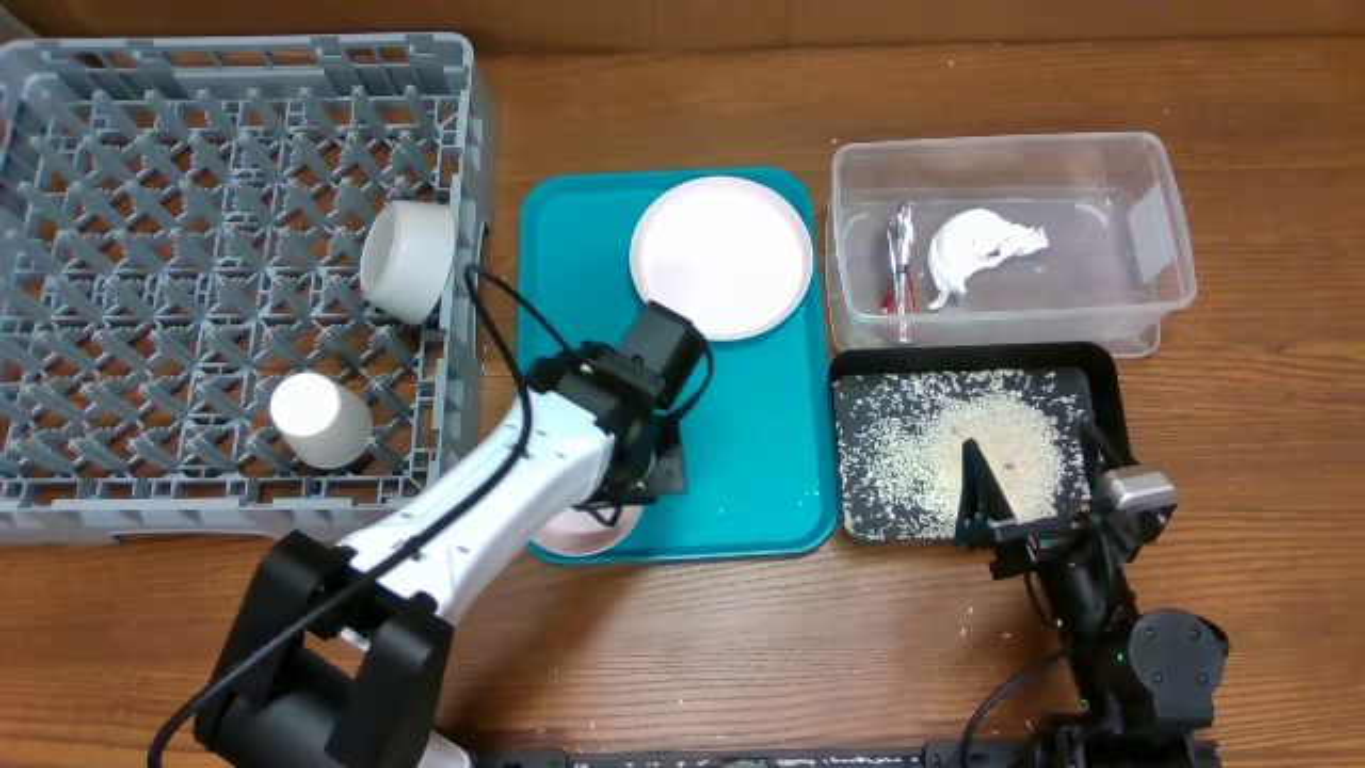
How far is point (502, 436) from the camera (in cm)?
54.6
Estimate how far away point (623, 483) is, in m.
0.73
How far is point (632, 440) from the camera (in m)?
0.60
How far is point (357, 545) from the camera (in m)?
0.46
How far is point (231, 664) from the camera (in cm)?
44.2
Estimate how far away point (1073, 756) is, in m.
0.64
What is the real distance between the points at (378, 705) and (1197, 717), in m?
0.46
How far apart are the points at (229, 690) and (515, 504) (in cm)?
15.6
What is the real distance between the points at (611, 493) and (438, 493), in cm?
27.8
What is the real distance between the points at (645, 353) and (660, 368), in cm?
1.5
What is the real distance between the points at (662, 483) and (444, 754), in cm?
25.5
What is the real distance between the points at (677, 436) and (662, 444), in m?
0.01
